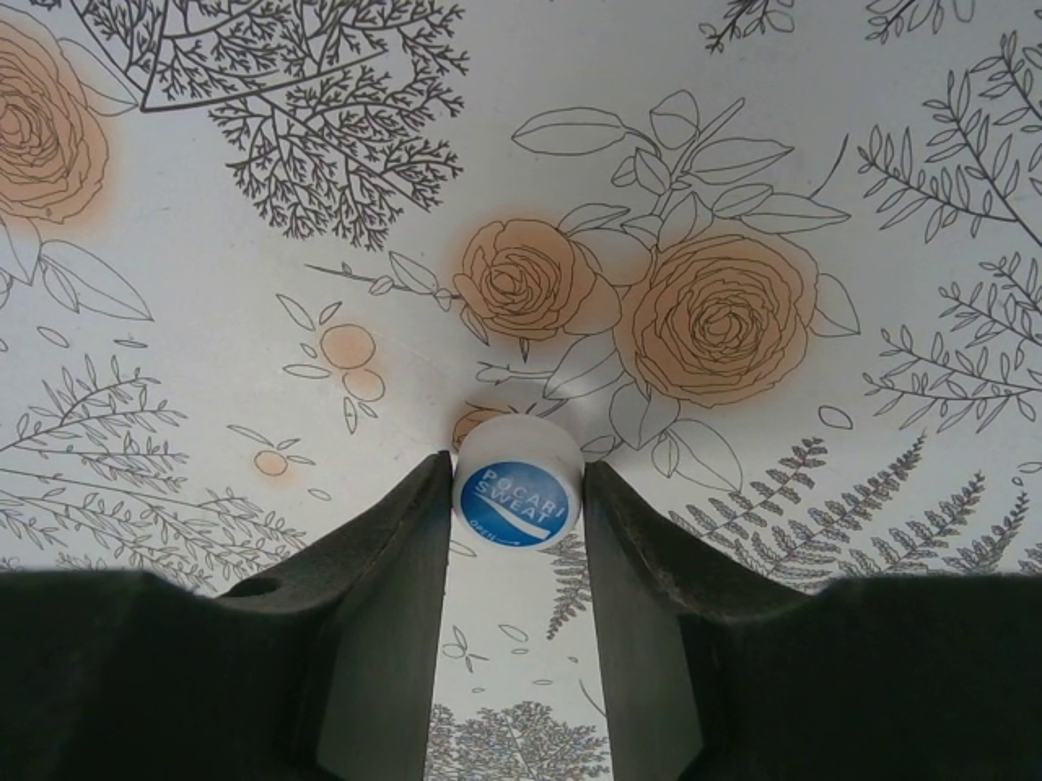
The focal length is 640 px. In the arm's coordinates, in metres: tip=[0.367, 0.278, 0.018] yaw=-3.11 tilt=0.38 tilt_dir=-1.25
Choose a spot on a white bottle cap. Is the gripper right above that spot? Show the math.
White bottle cap: pixel (518, 471)
Going straight down, the gripper lands at: (516, 470)
Offset right in the picture ≈ 0.002 m
Offset up in the picture ≈ 0.006 m
Picture right, in the arm's axes = (cos(yaw), sin(yaw)) = (cos(-3.11), sin(-3.11)) = (-1.000, -0.032)
Picture up, in the arm's axes = (-sin(yaw), cos(yaw)) = (0.032, -1.000)
Move = offset right * picture right + offset up * picture up = 0.002 * (-1.000, -0.032) + 0.006 * (0.032, -1.000) = (-0.002, -0.006) m
Target = tip + move = (0.367, 0.278) + (-0.002, -0.006) = (0.365, 0.272) m
Distance to move = sqrt((-0.002)^2 + (-0.006)^2) = 0.006 m
Lined up (within 0.02 m)? 0.006 < 0.02, so yes
